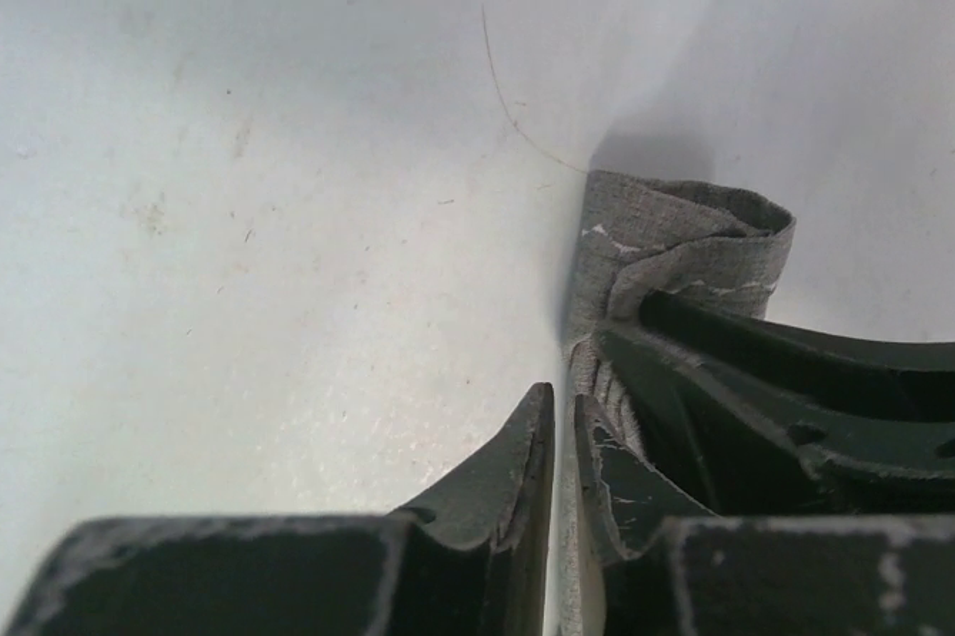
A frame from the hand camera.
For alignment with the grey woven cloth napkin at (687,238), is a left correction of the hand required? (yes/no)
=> no
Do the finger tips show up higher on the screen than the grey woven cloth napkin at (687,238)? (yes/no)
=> No.
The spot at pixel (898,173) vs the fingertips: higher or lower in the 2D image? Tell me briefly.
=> The spot at pixel (898,173) is higher in the 2D image.
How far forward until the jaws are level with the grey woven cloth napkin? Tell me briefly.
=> That'd be 72 mm.
